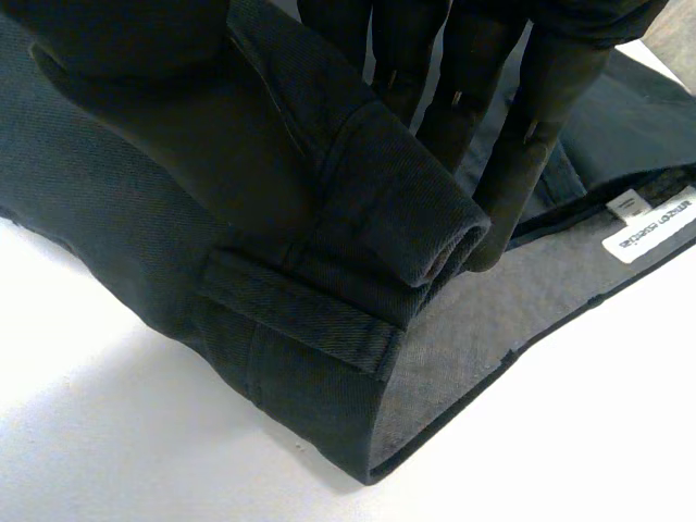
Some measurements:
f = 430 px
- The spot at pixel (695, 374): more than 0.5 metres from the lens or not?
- no
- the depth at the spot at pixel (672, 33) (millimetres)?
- Roughly 587 millimetres from the viewpoint.
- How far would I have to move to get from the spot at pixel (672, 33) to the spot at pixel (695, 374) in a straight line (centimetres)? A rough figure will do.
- ~56 centimetres
